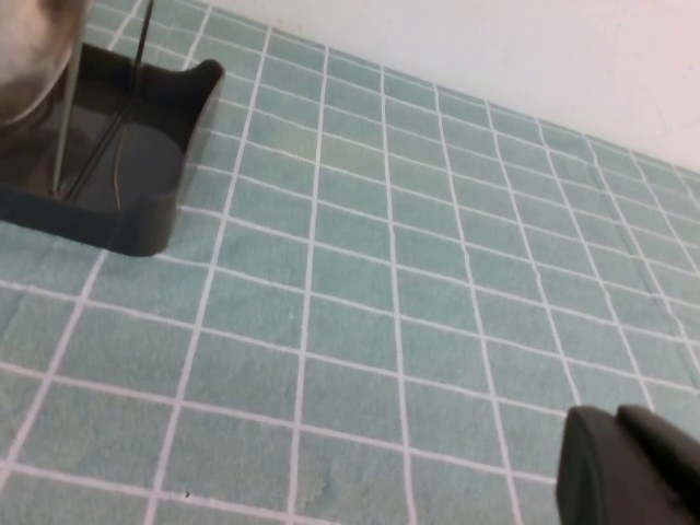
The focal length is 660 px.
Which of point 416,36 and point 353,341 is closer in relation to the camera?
point 353,341

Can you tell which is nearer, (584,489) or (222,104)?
(584,489)

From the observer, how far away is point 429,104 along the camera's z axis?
21.31 inches

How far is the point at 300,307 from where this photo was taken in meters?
0.330

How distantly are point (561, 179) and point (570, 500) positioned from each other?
0.453 metres

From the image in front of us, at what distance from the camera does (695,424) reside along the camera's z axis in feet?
1.230

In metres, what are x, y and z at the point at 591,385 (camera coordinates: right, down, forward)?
(0.133, 0.060, 0.367)

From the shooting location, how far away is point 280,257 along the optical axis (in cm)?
35.0

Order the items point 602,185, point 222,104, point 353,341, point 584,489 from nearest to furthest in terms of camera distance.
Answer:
point 584,489 → point 353,341 → point 222,104 → point 602,185

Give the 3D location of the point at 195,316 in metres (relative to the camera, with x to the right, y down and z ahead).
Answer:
(-0.070, 0.018, 0.303)

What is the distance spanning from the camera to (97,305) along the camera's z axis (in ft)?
0.946

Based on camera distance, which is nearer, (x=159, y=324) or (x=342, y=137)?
(x=159, y=324)

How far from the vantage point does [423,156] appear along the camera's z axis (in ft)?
1.571

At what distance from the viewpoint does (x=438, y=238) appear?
1.355 ft

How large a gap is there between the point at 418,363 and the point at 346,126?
0.684ft

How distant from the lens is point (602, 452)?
0.096 metres

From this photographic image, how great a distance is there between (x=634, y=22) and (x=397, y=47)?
19.3 cm

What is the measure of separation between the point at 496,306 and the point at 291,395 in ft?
0.493

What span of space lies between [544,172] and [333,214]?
218 millimetres

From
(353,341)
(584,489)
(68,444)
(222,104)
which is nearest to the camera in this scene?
(584,489)

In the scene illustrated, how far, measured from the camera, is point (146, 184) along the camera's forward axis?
36.1 cm

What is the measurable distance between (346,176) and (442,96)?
18.0 cm

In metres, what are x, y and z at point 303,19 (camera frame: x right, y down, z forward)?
(-0.037, -0.210, 0.544)
